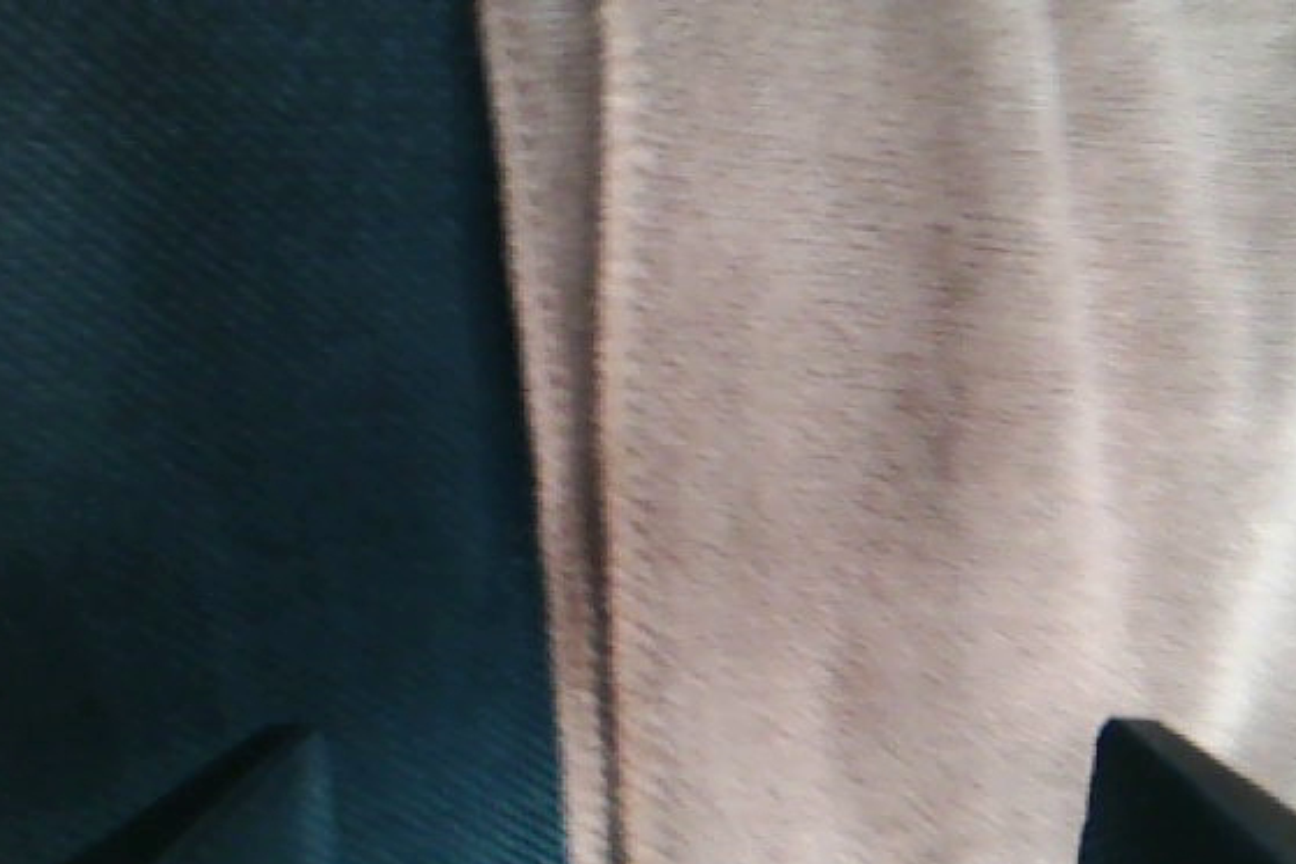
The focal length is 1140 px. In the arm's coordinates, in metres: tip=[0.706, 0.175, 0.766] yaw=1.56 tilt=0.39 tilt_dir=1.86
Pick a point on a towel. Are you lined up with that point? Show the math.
Towel: at (900, 464)
Where the gripper would land: (622, 697)
Gap right in the picture ≈ 0.040 m
Gap up in the picture ≈ 0.027 m
Picture right, in the arm's axes = (cos(yaw), sin(yaw)) = (cos(1.56), sin(1.56)) = (0.011, 1.000)
Picture up, in the arm's axes = (-sin(yaw), cos(yaw)) = (-1.000, 0.011)
Move = gap right × picture right + gap up × picture up = 0.040 × (0.011, 1.000) + 0.027 × (-1.000, 0.011) = (-0.027, 0.040) m
Goal = tip + move = (0.706, 0.175) + (-0.027, 0.040) = (0.679, 0.215) m
Length of the move = √((-0.027)² + 0.040²) = 0.048 m
Lined up (within 0.02 m)? 0.048 ≥ 0.02, so no
